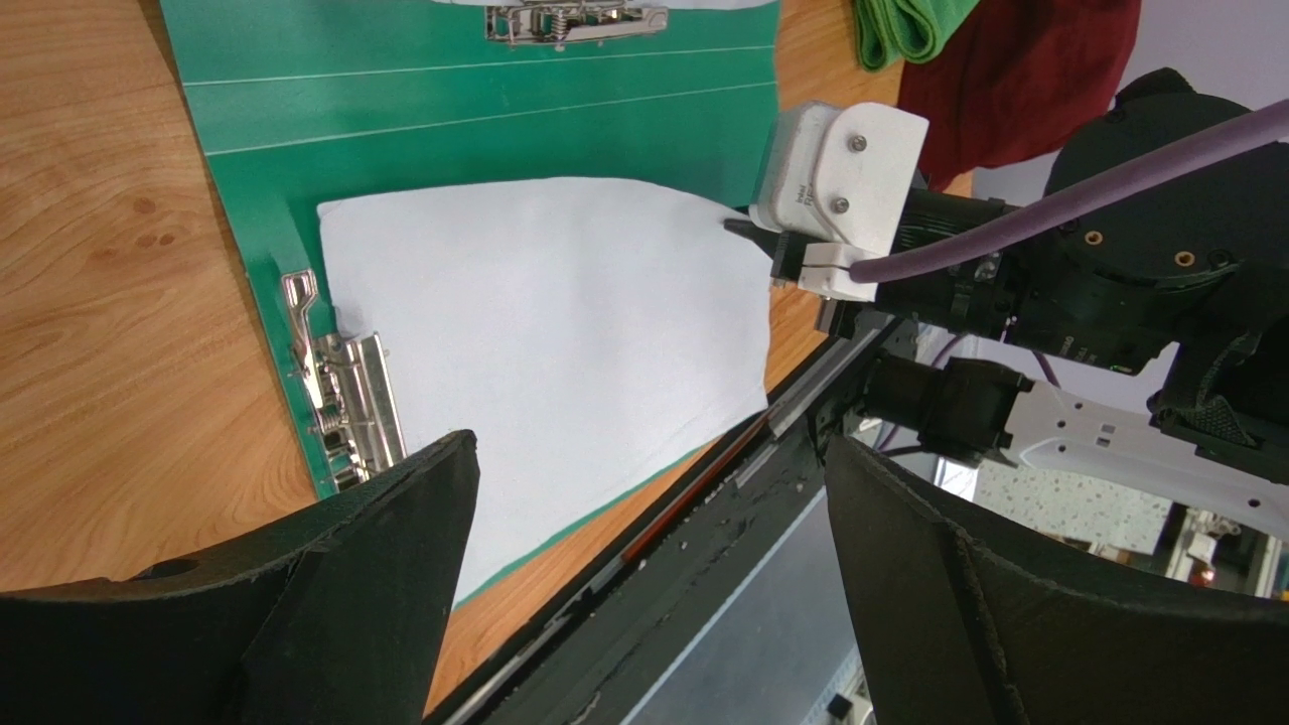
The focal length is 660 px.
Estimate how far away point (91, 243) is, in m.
0.194
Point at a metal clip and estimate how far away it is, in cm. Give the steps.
Location: (342, 371)
Endpoints: (304, 384), (383, 363)
Size in pixels = √((383 − 304)² + (384 − 363)²) = 82 px
Real size ≈ 3.1 cm
Depth = focal length × real size / size in pixels = 660 × 3.1 / 82 = 25.0 cm
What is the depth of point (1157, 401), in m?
0.241
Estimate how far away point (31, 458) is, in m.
0.199
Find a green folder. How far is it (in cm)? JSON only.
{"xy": [360, 99], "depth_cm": 23.8}
